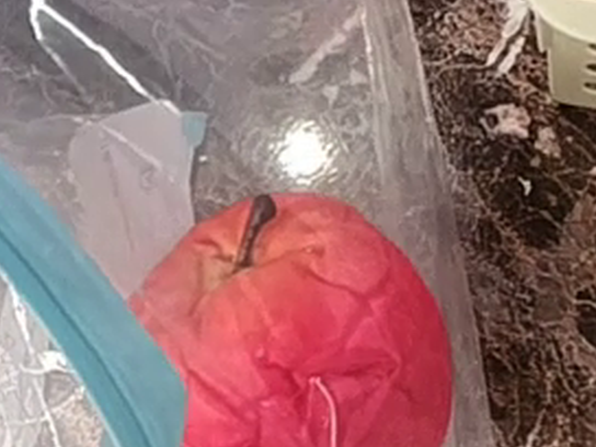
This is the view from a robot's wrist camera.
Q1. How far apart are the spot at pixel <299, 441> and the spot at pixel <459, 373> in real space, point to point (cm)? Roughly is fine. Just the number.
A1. 9

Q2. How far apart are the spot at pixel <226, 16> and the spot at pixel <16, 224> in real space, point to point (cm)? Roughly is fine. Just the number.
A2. 20

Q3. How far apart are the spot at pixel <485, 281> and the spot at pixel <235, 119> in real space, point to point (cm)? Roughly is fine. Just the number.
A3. 10

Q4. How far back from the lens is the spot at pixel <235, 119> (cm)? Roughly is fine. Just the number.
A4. 26

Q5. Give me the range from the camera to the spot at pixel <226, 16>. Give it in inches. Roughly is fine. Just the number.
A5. 11

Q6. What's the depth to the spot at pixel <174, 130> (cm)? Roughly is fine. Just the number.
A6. 27

